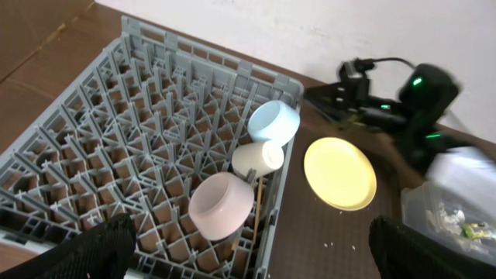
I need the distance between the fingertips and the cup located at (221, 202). 31.0 centimeters
